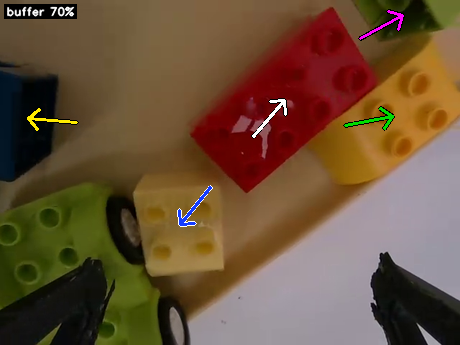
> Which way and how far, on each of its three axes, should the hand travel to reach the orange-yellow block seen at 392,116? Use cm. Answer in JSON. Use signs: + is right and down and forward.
{"right_cm": 5.7, "down_cm": -4.7, "forward_cm": 3.2}
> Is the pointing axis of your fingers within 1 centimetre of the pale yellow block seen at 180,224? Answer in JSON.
{"result": false}
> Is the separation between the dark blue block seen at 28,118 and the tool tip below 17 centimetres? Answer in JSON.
{"result": true}
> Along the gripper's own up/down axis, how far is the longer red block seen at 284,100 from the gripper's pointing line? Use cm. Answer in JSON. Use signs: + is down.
{"down_cm": -5.3}
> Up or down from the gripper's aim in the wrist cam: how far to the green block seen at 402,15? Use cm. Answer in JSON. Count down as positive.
{"down_cm": -8.1}
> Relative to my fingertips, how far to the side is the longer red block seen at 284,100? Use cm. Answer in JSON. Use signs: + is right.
{"right_cm": 1.7}
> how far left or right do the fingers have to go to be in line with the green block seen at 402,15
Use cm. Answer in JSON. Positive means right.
{"right_cm": 6.1}
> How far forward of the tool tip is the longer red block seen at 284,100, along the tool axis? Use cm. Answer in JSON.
{"result_cm": 3.1}
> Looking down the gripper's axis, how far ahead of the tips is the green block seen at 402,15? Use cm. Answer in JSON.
{"result_cm": 4.9}
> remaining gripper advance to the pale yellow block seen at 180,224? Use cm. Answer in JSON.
{"result_cm": 2.1}
